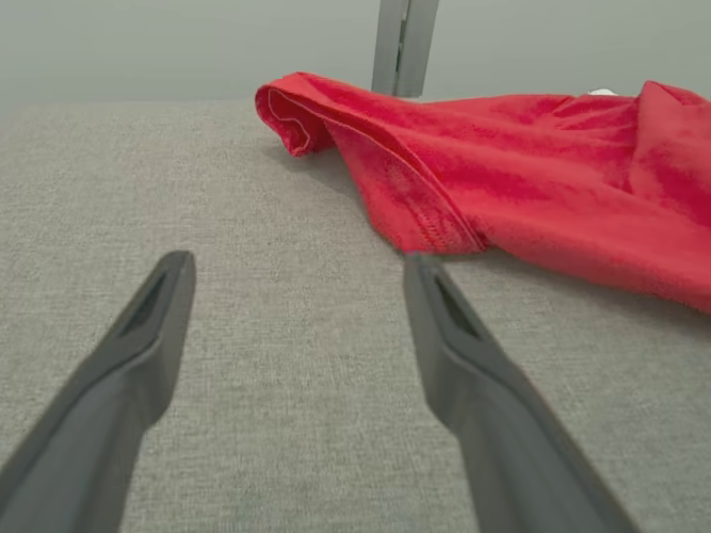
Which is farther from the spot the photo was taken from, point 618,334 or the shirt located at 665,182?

shirt located at 665,182

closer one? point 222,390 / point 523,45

point 222,390

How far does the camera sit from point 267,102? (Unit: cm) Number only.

29.6

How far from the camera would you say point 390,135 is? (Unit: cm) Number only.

26.6

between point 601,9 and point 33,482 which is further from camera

point 601,9

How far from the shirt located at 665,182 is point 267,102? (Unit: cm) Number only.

21.6

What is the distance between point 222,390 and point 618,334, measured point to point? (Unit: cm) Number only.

16.7

